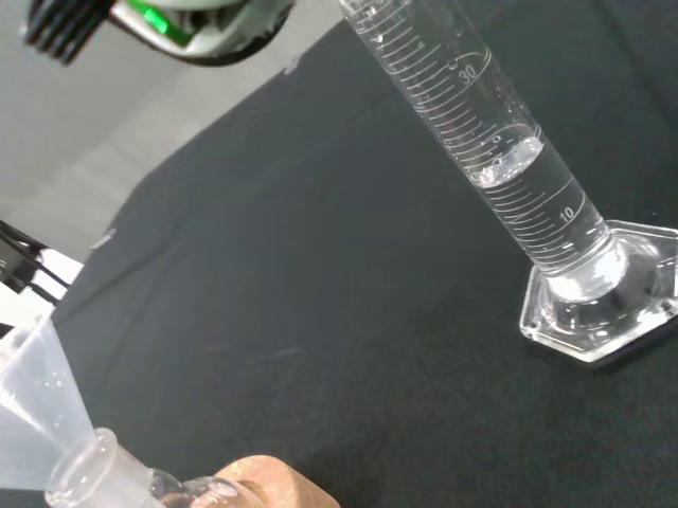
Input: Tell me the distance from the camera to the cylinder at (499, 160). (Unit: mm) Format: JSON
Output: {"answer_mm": 193}
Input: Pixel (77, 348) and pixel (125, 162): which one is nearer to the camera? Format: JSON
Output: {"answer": "pixel (77, 348)"}
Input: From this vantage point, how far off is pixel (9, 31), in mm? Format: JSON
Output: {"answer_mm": 1767}
